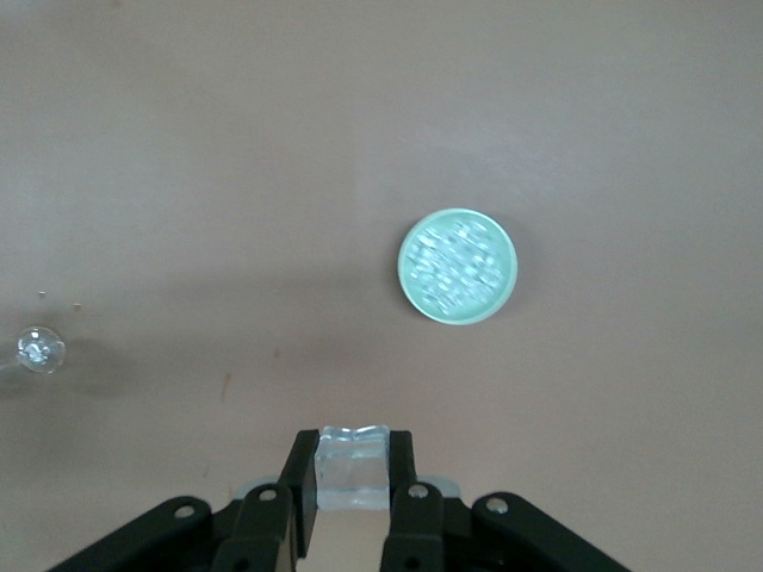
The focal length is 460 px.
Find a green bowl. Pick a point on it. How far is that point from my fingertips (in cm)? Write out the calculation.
Where the fingertips would meet: pixel (353, 455), depth ≈ 16.4 cm
Green bowl: pixel (457, 262), depth ≈ 55.7 cm
Ahead = object depth − fingertip depth = 55.7 − 16.4 = 39.3 cm
Right of the fingertips ≈ 9.9 cm
Down from the fingertips ≈ -9.0 cm
Straight-line distance = √(ahead² + right² + down²) = √(39.3² + 9.9² + (-9.0)²) = 41.5 cm
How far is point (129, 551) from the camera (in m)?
0.094
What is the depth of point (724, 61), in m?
0.527
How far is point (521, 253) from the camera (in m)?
0.578
